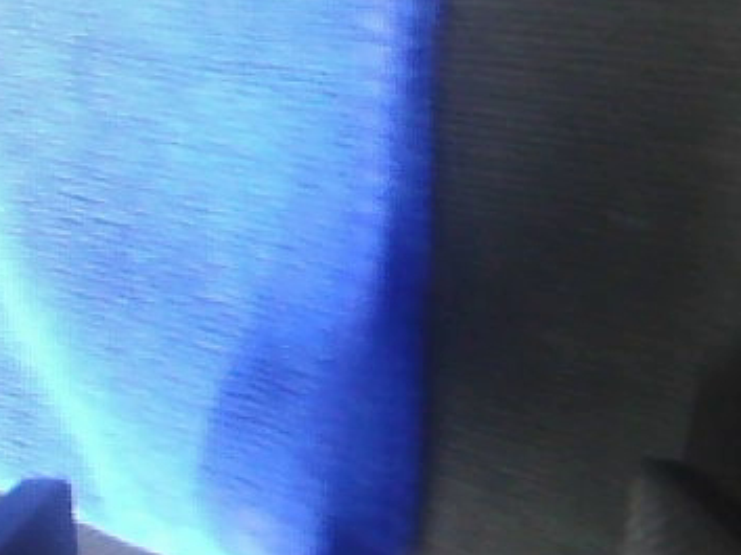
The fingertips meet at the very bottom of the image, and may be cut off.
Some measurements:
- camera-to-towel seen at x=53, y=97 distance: 6.0 inches
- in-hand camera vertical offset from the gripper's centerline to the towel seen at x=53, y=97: up: 1.7 inches
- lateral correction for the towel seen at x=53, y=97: left: 1.6 inches
